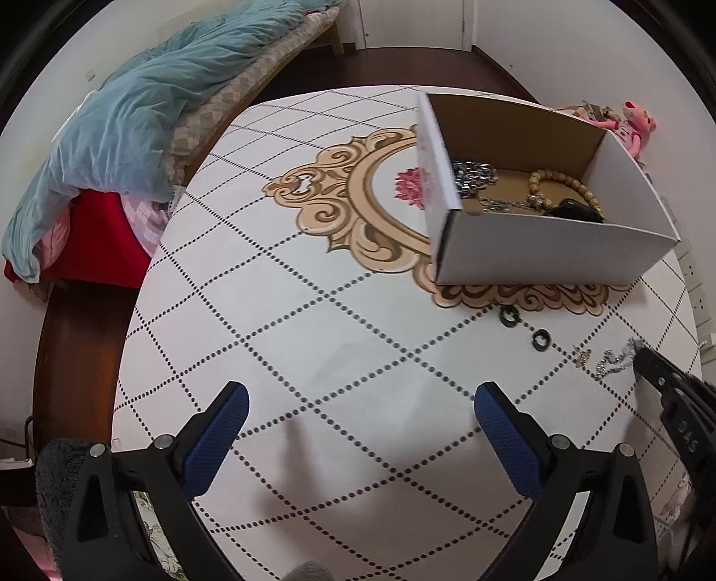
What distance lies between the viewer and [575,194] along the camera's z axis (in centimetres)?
18.0

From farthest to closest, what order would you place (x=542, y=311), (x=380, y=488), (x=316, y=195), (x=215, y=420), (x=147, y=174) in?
(x=147, y=174), (x=316, y=195), (x=542, y=311), (x=380, y=488), (x=215, y=420)

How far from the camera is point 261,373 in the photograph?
156mm

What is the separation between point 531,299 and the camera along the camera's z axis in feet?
0.503

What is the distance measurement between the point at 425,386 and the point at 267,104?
1.332 ft

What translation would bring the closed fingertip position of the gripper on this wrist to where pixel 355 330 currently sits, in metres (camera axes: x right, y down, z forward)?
(-0.002, -0.019, 0.030)

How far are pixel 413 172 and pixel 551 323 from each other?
15.7 centimetres

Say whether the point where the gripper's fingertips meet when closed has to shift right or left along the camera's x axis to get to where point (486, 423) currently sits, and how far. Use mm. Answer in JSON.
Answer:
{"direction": "right", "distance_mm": 53}

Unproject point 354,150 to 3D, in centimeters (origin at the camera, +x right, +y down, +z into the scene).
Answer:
(-0.5, -14.2, 22.7)

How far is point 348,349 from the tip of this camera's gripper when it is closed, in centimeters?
2.8

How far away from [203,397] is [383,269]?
0.480 ft

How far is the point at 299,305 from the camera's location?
0.171 metres

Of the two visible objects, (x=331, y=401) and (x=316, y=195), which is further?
(x=316, y=195)

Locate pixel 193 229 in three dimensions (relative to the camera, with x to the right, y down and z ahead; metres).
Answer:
(-0.154, -0.069, 0.214)

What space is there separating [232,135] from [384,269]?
285 millimetres

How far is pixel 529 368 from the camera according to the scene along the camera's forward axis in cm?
13.7

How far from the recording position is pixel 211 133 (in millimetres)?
405

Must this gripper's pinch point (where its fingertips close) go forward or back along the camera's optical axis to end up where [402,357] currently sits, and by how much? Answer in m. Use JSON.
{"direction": "forward", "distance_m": 0.020}

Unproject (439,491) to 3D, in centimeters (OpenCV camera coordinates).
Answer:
(4.3, 10.1, 11.8)

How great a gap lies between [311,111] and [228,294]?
24.6 cm

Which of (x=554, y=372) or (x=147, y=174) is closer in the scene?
(x=554, y=372)

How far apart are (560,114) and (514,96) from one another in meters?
1.515

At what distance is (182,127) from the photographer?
335 millimetres

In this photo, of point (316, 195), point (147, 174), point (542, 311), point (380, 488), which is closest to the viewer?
point (380, 488)

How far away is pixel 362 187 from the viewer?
20.5 cm

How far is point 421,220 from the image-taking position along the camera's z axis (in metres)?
0.186

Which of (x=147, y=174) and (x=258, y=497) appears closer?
(x=258, y=497)
